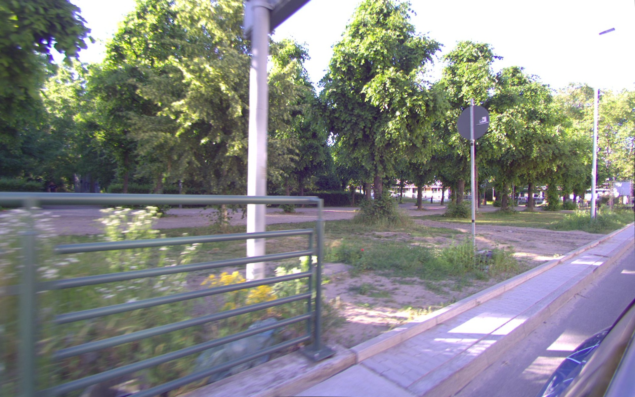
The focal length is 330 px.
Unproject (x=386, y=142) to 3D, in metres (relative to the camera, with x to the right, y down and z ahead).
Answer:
(3.15, -2.17, 14.07)

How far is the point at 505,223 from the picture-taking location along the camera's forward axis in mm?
14943

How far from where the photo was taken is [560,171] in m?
26.5

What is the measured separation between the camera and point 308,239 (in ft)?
28.1

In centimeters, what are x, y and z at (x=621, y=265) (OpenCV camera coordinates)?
(694, 152, 738)

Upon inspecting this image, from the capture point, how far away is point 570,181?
37154 mm

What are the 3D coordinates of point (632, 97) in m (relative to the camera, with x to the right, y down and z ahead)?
(45.65, -13.41, 46.87)

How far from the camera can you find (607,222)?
14.0m

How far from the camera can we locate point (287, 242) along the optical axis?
26.2ft

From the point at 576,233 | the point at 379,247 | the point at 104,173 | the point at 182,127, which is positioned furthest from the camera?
the point at 104,173

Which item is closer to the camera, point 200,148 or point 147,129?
point 147,129

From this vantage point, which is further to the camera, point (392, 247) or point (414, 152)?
point (414, 152)

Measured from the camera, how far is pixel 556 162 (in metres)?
21.6

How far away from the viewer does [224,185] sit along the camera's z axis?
9129 millimetres

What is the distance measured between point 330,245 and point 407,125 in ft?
26.3

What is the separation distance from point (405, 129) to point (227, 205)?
6.89 m

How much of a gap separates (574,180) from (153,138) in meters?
44.5

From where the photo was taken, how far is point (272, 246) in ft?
24.9

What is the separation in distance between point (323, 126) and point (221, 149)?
22.0 feet

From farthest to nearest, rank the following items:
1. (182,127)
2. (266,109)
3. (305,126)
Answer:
(305,126)
(182,127)
(266,109)

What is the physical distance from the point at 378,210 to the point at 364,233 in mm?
3311

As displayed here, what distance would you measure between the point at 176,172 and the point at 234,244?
8.65ft

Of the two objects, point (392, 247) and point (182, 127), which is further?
point (182, 127)
